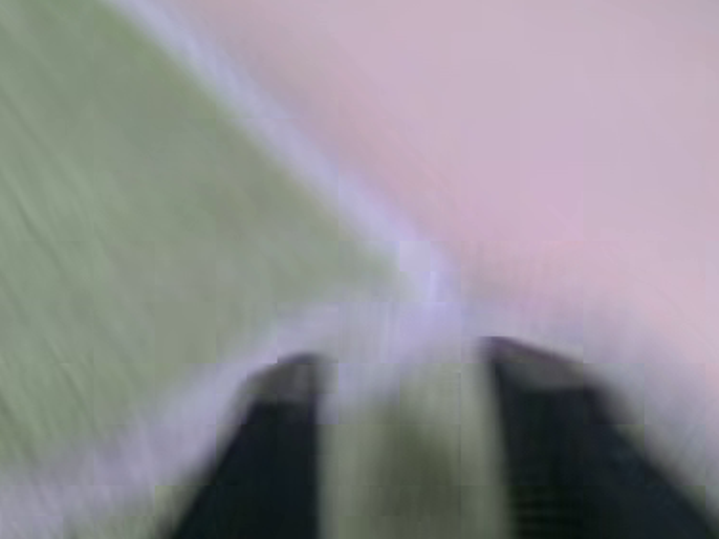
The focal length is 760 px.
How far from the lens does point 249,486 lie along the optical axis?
7.0cm

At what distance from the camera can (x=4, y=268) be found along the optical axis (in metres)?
0.16

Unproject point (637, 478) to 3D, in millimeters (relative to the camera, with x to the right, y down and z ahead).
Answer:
(26, 19, 69)

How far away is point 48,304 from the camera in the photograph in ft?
0.50

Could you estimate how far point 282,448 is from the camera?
0.07m

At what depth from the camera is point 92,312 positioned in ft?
0.50

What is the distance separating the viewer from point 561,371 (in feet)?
0.29

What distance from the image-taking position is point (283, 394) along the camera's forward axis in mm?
83

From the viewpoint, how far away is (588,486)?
0.223 feet

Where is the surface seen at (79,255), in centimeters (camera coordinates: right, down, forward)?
(-6.3, -0.3, 16.9)

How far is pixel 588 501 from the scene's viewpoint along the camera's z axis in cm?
6.7
